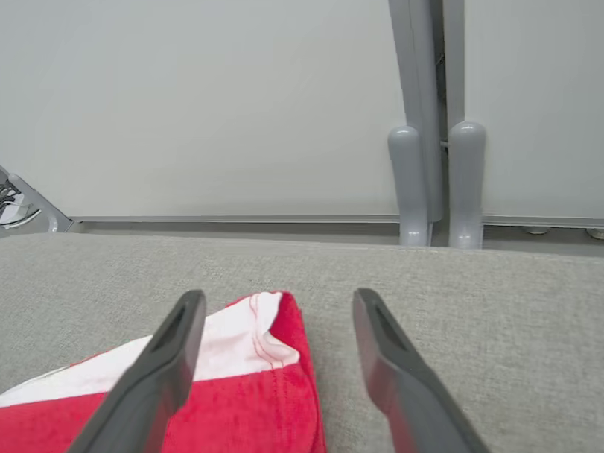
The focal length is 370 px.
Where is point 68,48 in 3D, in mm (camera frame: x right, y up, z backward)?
(-345, 264, -539)

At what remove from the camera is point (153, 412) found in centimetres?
6.5

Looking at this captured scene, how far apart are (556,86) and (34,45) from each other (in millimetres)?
685

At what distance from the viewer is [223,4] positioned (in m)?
0.44

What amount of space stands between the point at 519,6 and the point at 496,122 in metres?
0.12

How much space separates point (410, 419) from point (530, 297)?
0.14m

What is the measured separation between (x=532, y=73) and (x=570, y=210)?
204mm

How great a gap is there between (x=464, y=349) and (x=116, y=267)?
256mm

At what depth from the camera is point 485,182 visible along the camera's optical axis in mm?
503

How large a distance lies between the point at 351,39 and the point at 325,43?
30 millimetres

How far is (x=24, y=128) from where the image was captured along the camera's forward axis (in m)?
0.70

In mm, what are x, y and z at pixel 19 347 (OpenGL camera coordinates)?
(-209, -89, -245)

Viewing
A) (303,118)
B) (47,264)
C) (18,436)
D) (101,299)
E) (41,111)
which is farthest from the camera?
(41,111)

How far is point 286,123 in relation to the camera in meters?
0.54

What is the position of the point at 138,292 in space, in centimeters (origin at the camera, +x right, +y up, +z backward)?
(-11.8, -4.7, -25.1)

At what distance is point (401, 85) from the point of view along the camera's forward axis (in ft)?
1.47

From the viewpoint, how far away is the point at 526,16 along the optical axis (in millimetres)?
360

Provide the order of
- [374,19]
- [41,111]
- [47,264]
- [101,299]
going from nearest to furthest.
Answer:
[101,299]
[47,264]
[374,19]
[41,111]

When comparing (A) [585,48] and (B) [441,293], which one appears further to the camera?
(A) [585,48]

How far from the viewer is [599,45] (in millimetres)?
357

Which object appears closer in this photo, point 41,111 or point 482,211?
point 482,211

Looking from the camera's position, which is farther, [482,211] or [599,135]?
[482,211]

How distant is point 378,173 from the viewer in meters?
0.56
